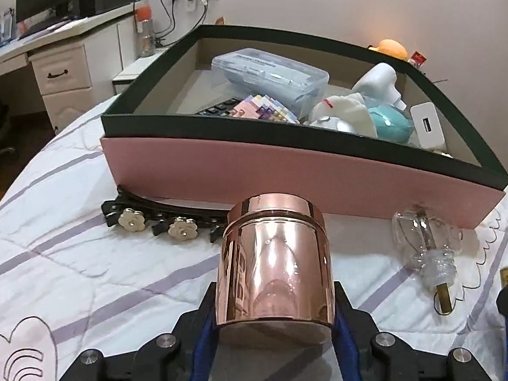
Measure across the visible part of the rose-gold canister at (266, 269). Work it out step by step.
Real span ~ 4.1 cm
Edges: (218, 271), (330, 268)
Span in pixels = sqrt((330 - 218)**2 + (271 - 268)**2) = 112 px
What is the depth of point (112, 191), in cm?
15.5
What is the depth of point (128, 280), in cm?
12.2
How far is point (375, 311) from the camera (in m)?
0.13
